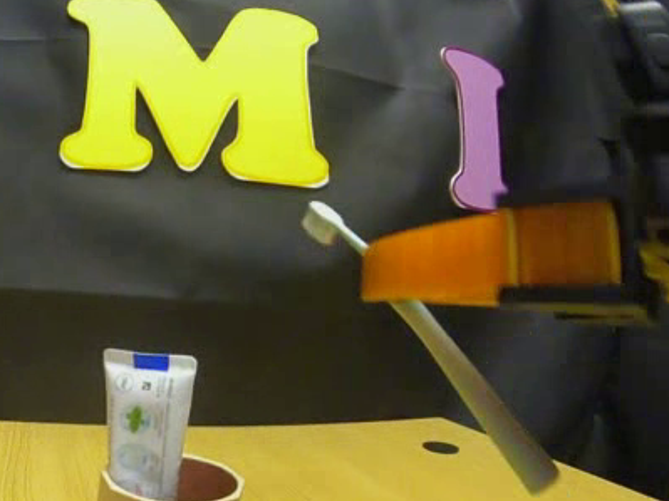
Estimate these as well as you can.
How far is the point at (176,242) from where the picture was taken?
0.591 m

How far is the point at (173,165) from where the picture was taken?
0.605 m

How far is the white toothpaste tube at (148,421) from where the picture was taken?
0.218 m

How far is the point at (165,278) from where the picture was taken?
0.581 m

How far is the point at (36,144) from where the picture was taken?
0.529 m

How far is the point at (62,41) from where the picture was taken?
0.567 m

